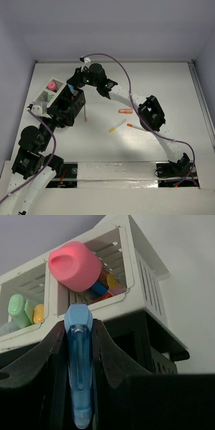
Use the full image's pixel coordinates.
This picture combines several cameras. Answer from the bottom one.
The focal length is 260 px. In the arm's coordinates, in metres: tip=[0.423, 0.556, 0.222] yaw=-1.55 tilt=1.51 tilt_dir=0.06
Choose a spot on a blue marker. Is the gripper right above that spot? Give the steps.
Blue marker: at (79, 373)
Going straight down, the gripper lands at: (174, 395)
Offset right in the picture ≈ 0.002 m
Offset up in the picture ≈ -0.029 m (measured in the arm's xy plane; from this camera angle, the point appears above the landing spot)
Picture right, in the arm's axes = (cos(yaw), sin(yaw)) = (cos(-1.55), sin(-1.55)) = (0.021, -1.000)
Picture up, in the arm's axes = (-sin(yaw), cos(yaw)) = (1.000, 0.021)
Move = offset right * picture right + offset up * picture up = 0.002 * (0.021, -1.000) + (-0.029) * (1.000, 0.021) = (-0.029, -0.003) m
Goal = tip + move = (0.423, 0.556) + (-0.029, -0.003) = (0.394, 0.553) m
Length of the move = sqrt((-0.029)^2 + (-0.003)^2) = 0.029 m
Lined up (within 0.02 m)? 0.029 >= 0.02, so no
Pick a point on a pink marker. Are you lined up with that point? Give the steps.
Pink marker: at (74, 267)
Going straight down, the gripper lands at: (174, 395)
Offset right in the picture ≈ -0.026 m
Offset up in the picture ≈ 0.080 m
Picture right, in the arm's axes = (cos(yaw), sin(yaw)) = (cos(-1.55), sin(-1.55)) = (0.021, -1.000)
Picture up, in the arm's axes = (-sin(yaw), cos(yaw)) = (1.000, 0.021)
Move = offset right * picture right + offset up * picture up = -0.026 * (0.021, -1.000) + 0.080 * (1.000, 0.021) = (0.079, 0.028) m
Goal = tip + move = (0.423, 0.556) + (0.079, 0.028) = (0.502, 0.584) m
Length of the move = sqrt(0.079^2 + 0.028^2) = 0.084 m
Lined up (within 0.02 m)? 0.084 >= 0.02, so no
